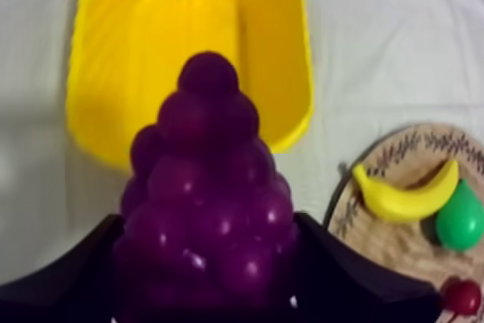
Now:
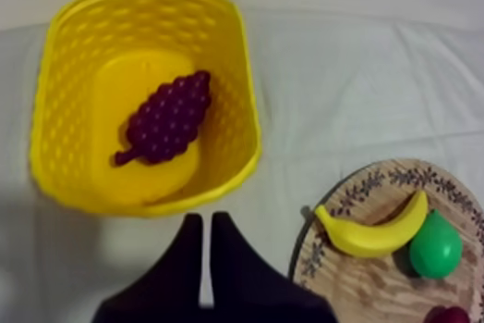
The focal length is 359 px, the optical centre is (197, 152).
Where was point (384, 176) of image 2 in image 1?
[420, 140]
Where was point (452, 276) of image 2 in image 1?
[472, 250]
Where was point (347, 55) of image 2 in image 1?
[393, 9]
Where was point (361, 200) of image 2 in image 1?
[396, 162]
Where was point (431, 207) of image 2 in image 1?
[460, 177]
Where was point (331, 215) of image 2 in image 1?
[367, 175]
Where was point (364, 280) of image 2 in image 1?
[391, 244]
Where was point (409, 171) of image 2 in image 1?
[444, 137]
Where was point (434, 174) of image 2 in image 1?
[466, 143]
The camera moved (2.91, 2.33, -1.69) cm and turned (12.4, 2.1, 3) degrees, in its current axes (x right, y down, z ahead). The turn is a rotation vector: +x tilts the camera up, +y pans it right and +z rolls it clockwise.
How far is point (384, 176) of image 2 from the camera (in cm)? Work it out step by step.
In image 1: (420, 140)
Lens distortion: too large to triangulate
Depth by eye ≈ 39.4 cm
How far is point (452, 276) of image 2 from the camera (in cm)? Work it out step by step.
In image 1: (472, 250)
Lens distortion: too large to triangulate
Depth by eye ≈ 36.2 cm
